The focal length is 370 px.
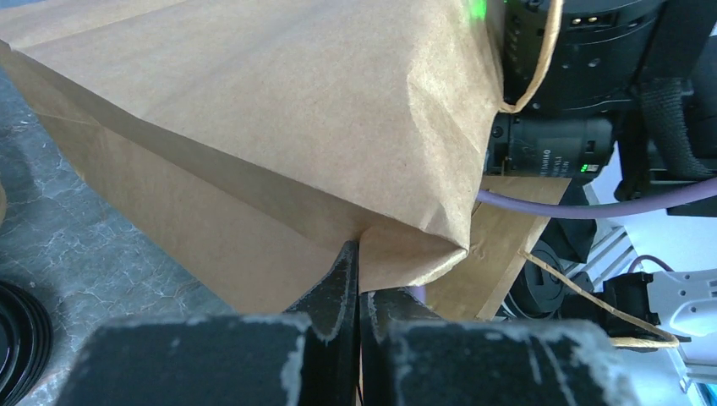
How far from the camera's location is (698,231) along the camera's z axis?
641 mm

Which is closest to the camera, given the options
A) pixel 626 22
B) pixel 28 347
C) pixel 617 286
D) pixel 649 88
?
pixel 626 22

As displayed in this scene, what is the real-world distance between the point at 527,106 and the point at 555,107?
12 millimetres

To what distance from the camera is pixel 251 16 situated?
0.164 metres

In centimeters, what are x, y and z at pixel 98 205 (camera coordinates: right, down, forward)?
(-21.2, 0.1, 28.8)

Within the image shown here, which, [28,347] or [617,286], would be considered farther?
[617,286]

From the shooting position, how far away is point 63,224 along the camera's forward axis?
27.4 cm

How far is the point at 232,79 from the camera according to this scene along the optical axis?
14.2cm

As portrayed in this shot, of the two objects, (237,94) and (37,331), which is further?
(37,331)

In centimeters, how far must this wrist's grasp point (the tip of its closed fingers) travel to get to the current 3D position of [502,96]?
9.1

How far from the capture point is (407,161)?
4.36 inches

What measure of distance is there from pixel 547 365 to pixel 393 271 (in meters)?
0.075

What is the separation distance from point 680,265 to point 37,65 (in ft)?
3.014

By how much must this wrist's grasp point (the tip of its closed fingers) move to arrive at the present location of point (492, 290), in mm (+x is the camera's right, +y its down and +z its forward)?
(88, 40, 96)

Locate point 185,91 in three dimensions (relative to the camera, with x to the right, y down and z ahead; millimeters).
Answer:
(-73, -46, 148)

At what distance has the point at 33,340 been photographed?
221 millimetres

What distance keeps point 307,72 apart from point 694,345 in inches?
35.45

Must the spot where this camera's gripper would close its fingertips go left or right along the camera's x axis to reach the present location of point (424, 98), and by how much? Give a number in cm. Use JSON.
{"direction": "right", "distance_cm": 2.2}

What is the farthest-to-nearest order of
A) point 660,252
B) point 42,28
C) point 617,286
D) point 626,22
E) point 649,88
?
point 660,252 > point 617,286 > point 42,28 > point 649,88 > point 626,22

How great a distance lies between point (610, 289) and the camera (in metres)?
0.464

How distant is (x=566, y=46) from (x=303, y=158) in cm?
10.7

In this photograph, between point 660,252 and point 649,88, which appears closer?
point 649,88

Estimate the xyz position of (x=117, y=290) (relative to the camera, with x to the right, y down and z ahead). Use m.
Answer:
(-0.191, 0.066, 0.279)

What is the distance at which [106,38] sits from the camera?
0.175 meters

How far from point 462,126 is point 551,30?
4.7 cm

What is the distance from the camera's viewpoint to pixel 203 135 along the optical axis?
0.444ft

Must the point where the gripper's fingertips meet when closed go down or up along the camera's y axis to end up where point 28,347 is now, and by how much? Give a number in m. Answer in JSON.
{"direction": "down", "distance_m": 0.068}
